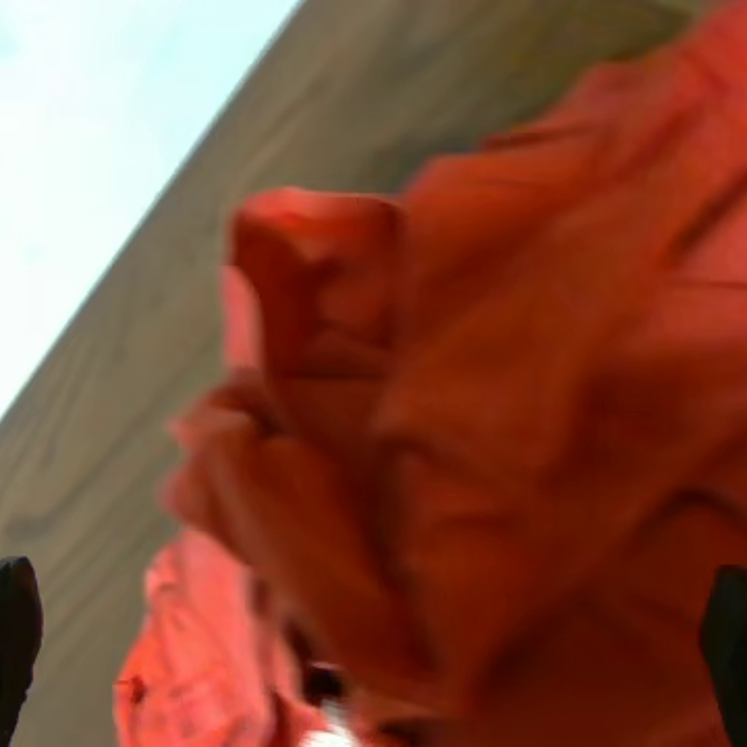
[request] Would the hand remain short of the orange cloth @ (633,362) following a 6 cm forward move along its axis? Write 1 for yes and 0 for no.
[reply] 0
[request] lateral delta fingertips to the orange cloth @ (633,362)
[reply] The lateral offset of the orange cloth @ (633,362) from the gripper fingertips is 4.6 cm right.
[request] Homework: in the wrist camera image, how far above or below the gripper axis is the orange cloth @ (633,362)?
[reply] On the wrist cam picture, the orange cloth @ (633,362) is away from where the fingers aim, vertically, by 2.4 cm up.
